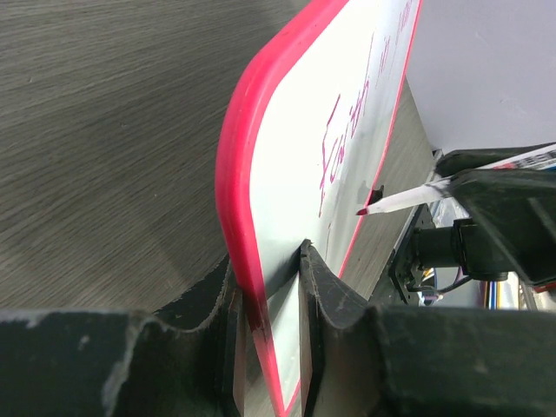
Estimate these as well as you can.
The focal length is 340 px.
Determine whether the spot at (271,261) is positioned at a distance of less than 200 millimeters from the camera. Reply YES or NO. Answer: YES
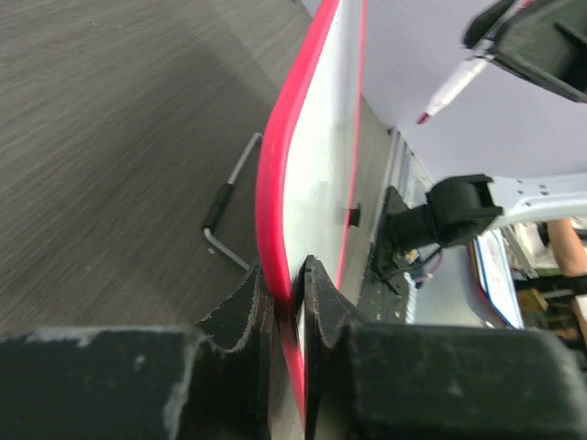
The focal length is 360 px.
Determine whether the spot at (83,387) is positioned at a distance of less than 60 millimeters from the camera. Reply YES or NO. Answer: YES
